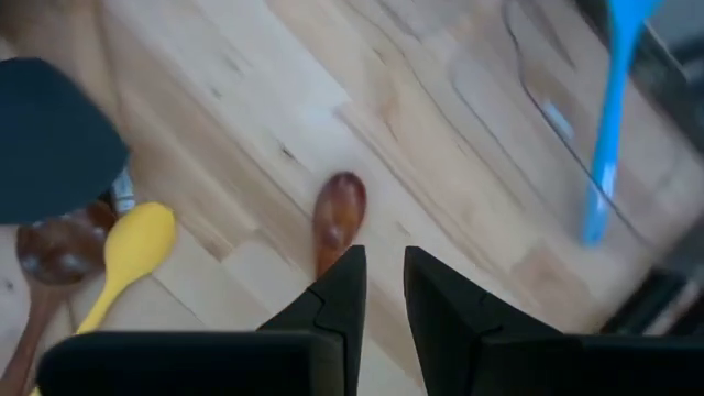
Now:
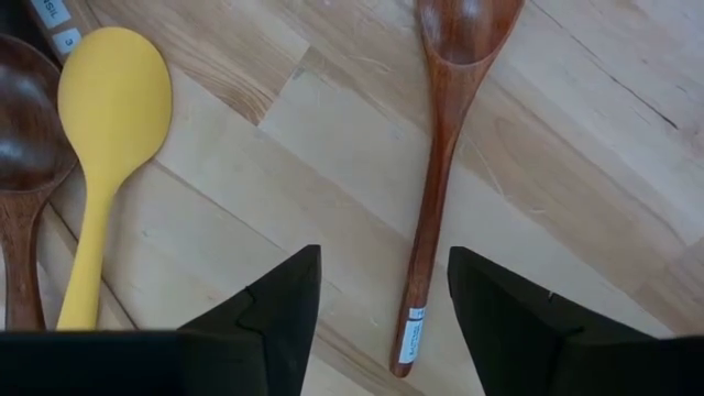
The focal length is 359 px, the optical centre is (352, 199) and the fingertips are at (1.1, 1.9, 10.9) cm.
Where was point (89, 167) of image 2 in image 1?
[112, 274]
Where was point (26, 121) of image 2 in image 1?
[88, 248]
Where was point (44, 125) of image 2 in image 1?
[98, 252]
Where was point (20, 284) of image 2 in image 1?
[27, 349]
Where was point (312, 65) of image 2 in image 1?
[257, 236]
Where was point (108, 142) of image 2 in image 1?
[130, 262]
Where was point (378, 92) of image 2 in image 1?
[289, 253]
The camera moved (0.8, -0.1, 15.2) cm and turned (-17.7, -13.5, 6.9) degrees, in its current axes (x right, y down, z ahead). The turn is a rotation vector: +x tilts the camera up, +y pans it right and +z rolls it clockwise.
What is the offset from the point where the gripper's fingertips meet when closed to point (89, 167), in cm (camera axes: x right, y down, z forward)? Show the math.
In image 1: (112, 274)
Lens distortion: small
Without the rotation = (112, 274) rotated by (17.7, 13.5, -6.9) degrees = (226, 179)
Shift in x = 226 - 89 = 137 px
Pixels from centre = 226 - 352 = -126 px
Depth = (focal length * move right - pixels from centre * move ahead) / shift = (359 * 0.8 - (-126) * 15.2) / 137 = (287.2 - (-1915.2)) / 137 = 2202.4 / 137 = 16.1 cm
Right of the camera ~ -12.0 cm
Down from the camera ~ -1.5 cm
Offset = (right, down, depth) - fingertips = (-12.0, -1.5, 16.1) - (1.1, 1.9, 10.9) = (-13.1, -3.4, 5.2) cm
Would the fingertips close on that exact spot? no
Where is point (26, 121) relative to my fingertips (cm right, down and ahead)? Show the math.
In image 1: (88, 248)
Lens distortion: small
Without the rotation = (88, 248) rotated by (17.7, 13.5, -6.9) degrees = (202, 160)
Shift in x = 202 - 26 = 176 px
Pixels from centre = 202 - 352 = -150 px
Depth = (focal length * move right - pixels from centre * move ahead) / shift = (359 * 0.8 - (-150) * 15.2) / 176 = (287.2 - (-2280)) / 176 = 2567.2 / 176 = 14.6 cm
Right of the camera = (x - centre x) * depth / focal length = (26 - 352) * 14.6 / 359 = -13.3 cm
Down from the camera = (y - centre y) * depth / focal length = (121 - 199) * 14.6 / 359 = -3.2 cm
Offset = (right, down, depth) - fingertips = (-13.3, -3.2, 14.6) - (1.1, 1.9, 10.9) = (-14.4, -5.1, 3.7) cm
Would the fingertips close on that exact spot? no
